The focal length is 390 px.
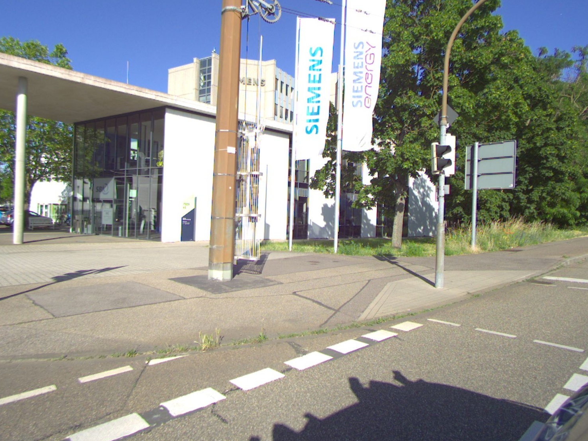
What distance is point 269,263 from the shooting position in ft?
35.0

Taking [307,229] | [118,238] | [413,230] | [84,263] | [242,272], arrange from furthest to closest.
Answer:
[413,230], [307,229], [118,238], [84,263], [242,272]

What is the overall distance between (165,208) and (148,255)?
30.4ft

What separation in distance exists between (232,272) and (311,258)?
11.1 feet

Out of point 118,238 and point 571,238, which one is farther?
point 571,238

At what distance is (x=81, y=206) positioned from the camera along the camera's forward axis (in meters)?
26.2

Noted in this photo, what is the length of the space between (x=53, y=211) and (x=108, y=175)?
28.3 meters

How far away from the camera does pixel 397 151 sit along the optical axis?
1550 centimetres

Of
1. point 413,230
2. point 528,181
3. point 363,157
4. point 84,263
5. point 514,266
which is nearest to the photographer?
point 84,263

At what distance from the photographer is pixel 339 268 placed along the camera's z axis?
1034 centimetres

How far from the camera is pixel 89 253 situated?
14274 mm

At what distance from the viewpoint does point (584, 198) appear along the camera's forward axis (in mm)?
29685

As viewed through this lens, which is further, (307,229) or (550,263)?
(307,229)

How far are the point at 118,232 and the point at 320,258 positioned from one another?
17.8 m

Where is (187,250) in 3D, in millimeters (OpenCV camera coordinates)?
(-4408, 1192, 15905)

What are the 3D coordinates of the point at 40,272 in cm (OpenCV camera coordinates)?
(-604, 121, 887)

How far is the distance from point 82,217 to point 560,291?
2625 centimetres

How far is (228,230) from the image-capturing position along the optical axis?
27.1 feet

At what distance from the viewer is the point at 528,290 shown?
27.8 feet

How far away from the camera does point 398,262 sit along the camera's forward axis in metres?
12.0

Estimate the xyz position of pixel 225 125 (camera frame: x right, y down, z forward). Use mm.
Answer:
(-1466, -1934, 8210)

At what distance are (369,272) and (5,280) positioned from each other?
8162 millimetres

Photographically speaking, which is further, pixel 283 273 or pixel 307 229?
pixel 307 229
